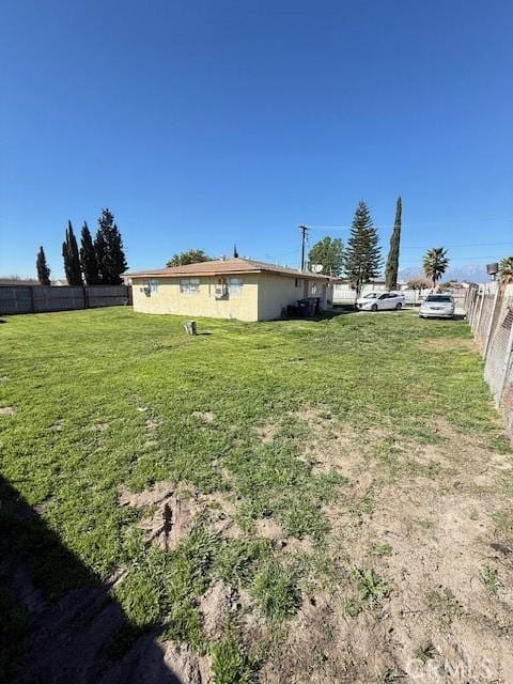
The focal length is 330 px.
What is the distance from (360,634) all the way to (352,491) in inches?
49.4

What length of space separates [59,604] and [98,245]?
3434 centimetres

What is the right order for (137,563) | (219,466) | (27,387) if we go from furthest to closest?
(27,387), (219,466), (137,563)

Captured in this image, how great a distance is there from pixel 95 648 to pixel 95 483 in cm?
148

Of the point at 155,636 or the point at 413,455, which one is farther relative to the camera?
the point at 413,455

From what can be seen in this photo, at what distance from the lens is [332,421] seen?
14.6 ft

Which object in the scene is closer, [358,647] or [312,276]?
[358,647]

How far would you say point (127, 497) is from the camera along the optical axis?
2.86m

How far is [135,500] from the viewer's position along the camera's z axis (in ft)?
9.27

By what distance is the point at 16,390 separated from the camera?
18.2ft

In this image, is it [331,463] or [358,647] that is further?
[331,463]

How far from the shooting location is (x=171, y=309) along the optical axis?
18953 mm

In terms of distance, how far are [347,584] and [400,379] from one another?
4925mm

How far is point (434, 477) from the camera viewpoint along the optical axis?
10.5 feet

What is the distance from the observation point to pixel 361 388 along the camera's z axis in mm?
5832

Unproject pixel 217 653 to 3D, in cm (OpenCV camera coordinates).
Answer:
(-20, 160, 168)

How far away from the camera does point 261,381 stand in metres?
6.21

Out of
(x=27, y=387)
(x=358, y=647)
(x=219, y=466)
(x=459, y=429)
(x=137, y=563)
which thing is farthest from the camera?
(x=27, y=387)

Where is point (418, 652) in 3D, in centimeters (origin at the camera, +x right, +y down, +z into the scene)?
(84, 162, 170)

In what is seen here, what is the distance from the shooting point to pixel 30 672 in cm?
162

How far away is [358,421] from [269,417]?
121 centimetres

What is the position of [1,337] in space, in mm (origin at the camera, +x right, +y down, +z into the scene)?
(-8810, -166, 11281)

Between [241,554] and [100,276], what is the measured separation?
34281 mm
